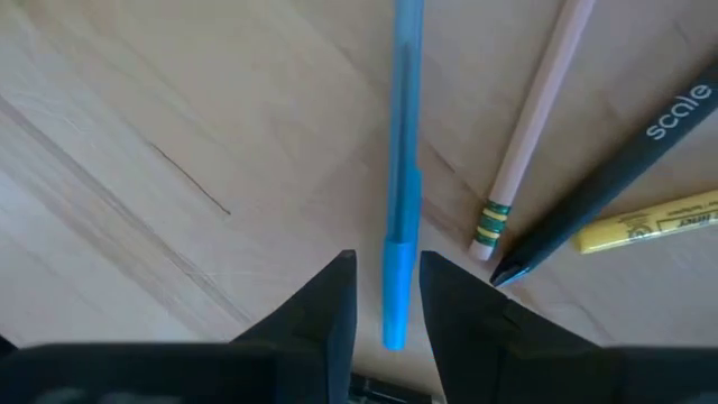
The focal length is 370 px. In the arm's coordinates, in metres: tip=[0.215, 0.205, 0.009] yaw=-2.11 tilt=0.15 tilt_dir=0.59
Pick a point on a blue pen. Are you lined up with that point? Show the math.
Blue pen: pixel (401, 203)
Going straight down, the gripper lands at: (394, 249)
Gap right in the picture ≈ 0.001 m
Gap up in the picture ≈ 0.014 m
Picture right, in the arm's axes = (cos(yaw), sin(yaw)) = (cos(-2.11), sin(-2.11)) = (-0.513, -0.858)
Picture up, in the arm's axes = (-sin(yaw), cos(yaw)) = (0.858, -0.513)
Move = gap right × picture right + gap up × picture up = 0.001 × (-0.513, -0.858) + 0.014 × (0.858, -0.513) = (0.011, -0.008) m
Target = tip + move = (0.215, 0.205) + (0.011, -0.008) = (0.226, 0.197) m
Distance to move = √(0.011² + (-0.008)²) = 0.014 m
Lined up (within 0.02 m)? 0.014 < 0.02, so yes
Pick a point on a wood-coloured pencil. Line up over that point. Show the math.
Wood-coloured pencil: pixel (536, 122)
Going straight down, the gripper lands at: (394, 249)
Gap right in the picture ≈ 0.041 m
Gap up in the picture ≈ 0.040 m
Picture right, in the arm's axes = (cos(yaw), sin(yaw)) = (cos(-2.11), sin(-2.11)) = (-0.513, -0.858)
Picture up, in the arm's axes = (-sin(yaw), cos(yaw)) = (0.858, -0.513)
Move = gap right × picture right + gap up × picture up = 0.041 × (-0.513, -0.858) + 0.040 × (0.858, -0.513) = (0.013, -0.056) m
Target = tip + move = (0.215, 0.205) + (0.013, -0.056) = (0.228, 0.149) m
Distance to move = √(0.013² + (-0.056)²) = 0.057 m
Already lined up (within 0.02 m)? 0.057 ≥ 0.02, so no
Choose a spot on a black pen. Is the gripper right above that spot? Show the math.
Black pen: pixel (628, 168)
Going straight down, the gripper lands at: (394, 249)
Gap right in the picture ≈ 0.066 m
Gap up in the picture ≈ 0.028 m
Picture right, in the arm's axes = (cos(yaw), sin(yaw)) = (cos(-2.11), sin(-2.11)) = (-0.513, -0.858)
Picture up, in the arm's axes = (-sin(yaw), cos(yaw)) = (0.858, -0.513)
Move = gap right × picture right + gap up × picture up = 0.066 × (-0.513, -0.858) + 0.028 × (0.858, -0.513) = (-0.010, -0.071) m
Target = tip + move = (0.215, 0.205) + (-0.010, -0.071) = (0.205, 0.134) m
Distance to move = √((-0.010)² + (-0.071)²) = 0.072 m
Lined up (within 0.02 m)? 0.072 ≥ 0.02, so no
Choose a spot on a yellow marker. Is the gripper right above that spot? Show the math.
Yellow marker: pixel (651, 219)
Going straight down, the gripper lands at: (394, 249)
Gap right in the picture ≈ 0.078 m
Gap up in the picture ≈ 0.012 m
Picture right, in the arm's axes = (cos(yaw), sin(yaw)) = (cos(-2.11), sin(-2.11)) = (-0.513, -0.858)
Picture up, in the arm's axes = (-sin(yaw), cos(yaw)) = (0.858, -0.513)
Move = gap right × picture right + gap up × picture up = 0.078 × (-0.513, -0.858) + 0.012 × (0.858, -0.513) = (-0.030, -0.073) m
Target = tip + move = (0.215, 0.205) + (-0.030, -0.073) = (0.185, 0.132) m
Distance to move = √((-0.030)² + (-0.073)²) = 0.079 m
Lined up (within 0.02 m)? 0.079 ≥ 0.02, so no
